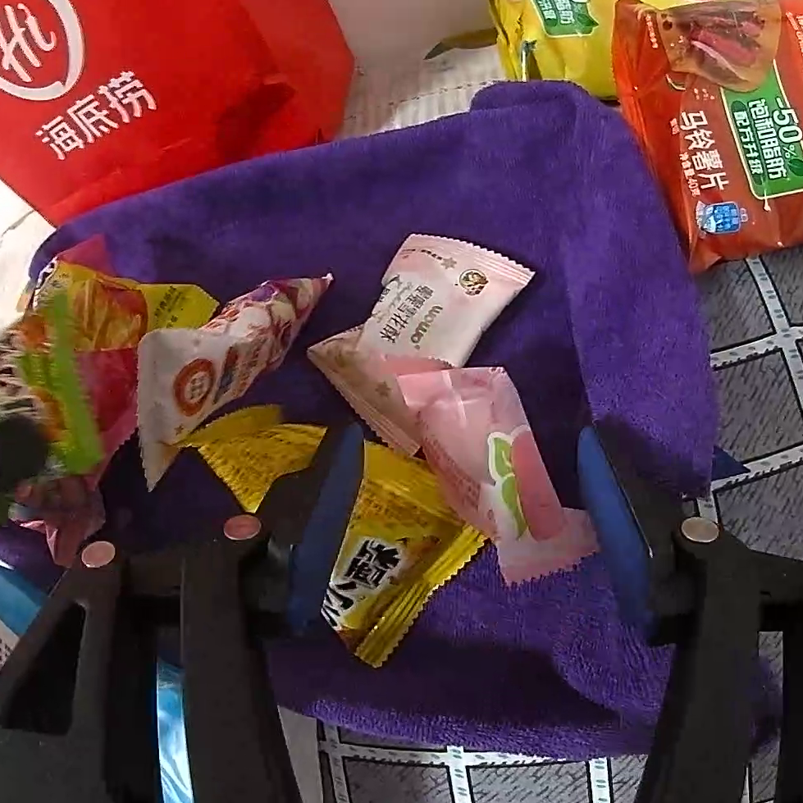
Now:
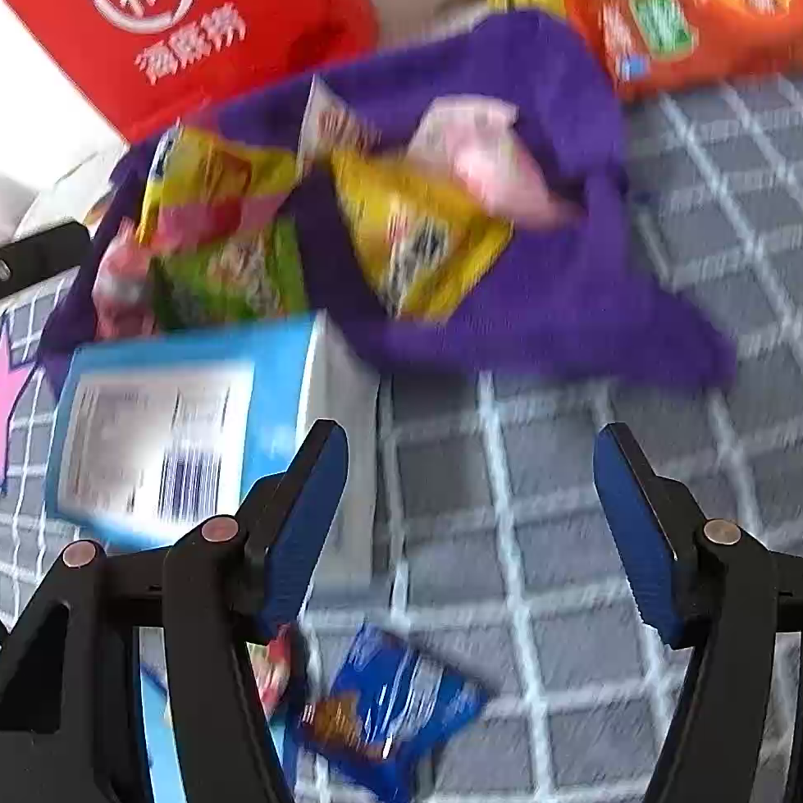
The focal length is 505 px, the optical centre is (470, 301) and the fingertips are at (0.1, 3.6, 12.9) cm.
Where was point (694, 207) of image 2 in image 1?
[785, 478]
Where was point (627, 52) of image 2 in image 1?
[715, 188]
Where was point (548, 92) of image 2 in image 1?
[585, 263]
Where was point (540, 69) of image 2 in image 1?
[574, 203]
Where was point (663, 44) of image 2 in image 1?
[768, 178]
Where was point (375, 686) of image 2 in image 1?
out of view
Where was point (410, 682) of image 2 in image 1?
out of view
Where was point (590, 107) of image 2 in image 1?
[656, 349]
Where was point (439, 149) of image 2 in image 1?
[403, 350]
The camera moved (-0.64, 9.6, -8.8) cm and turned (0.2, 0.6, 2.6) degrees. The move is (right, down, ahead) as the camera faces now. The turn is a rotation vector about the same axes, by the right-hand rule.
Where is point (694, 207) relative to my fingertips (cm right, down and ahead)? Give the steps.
Same point in image 1: (785, 478)
Lens distortion: too large to triangulate
Estimated depth ≈ 21.8 cm
Right of the camera ≈ 10.5 cm
Down from the camera ≈ -4.4 cm
Offset = (right, down, depth) − fingertips = (10.5, -4.4, 21.8) − (0.1, 3.6, 12.9) = (10.4, -8.0, 8.9) cm
Between the fingers? no
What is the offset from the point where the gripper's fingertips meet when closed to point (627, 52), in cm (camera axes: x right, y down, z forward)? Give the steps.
Same point in image 1: (715, 188)
Lens distortion: too large to triangulate
Estimated depth ≈ 24.2 cm
Right of the camera ≈ 8.5 cm
Down from the camera ≈ -13.6 cm
Offset = (right, down, depth) − fingertips = (8.5, -13.6, 24.2) − (0.1, 3.6, 12.9) = (8.4, -17.2, 11.3) cm
Between the fingers? no
